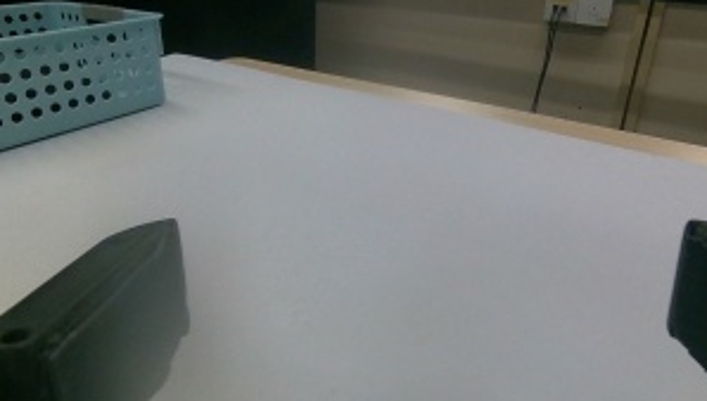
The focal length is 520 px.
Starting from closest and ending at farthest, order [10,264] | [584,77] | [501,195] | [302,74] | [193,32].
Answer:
[10,264] < [501,195] < [302,74] < [193,32] < [584,77]

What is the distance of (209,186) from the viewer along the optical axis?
14.12 inches

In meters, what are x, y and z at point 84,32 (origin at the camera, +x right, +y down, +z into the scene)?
(-0.220, -0.138, 0.433)

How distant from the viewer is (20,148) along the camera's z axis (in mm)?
424

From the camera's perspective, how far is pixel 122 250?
0.262 feet

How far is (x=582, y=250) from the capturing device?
0.28 metres

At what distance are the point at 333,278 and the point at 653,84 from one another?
1.41 metres

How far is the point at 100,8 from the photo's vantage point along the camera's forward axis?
0.53 m

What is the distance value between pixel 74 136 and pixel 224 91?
0.16 metres

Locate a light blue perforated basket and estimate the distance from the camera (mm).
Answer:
(8, 81), 401 mm

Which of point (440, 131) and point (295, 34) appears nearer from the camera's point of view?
point (440, 131)

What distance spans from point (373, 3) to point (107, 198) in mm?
1466

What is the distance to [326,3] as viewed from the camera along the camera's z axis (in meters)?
1.74

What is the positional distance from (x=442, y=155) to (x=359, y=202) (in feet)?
0.32

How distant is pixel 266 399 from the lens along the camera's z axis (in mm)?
198

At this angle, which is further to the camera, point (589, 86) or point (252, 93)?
point (589, 86)

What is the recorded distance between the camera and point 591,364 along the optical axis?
0.21 meters

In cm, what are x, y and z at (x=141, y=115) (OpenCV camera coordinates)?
(-19.6, -7.9, 48.8)
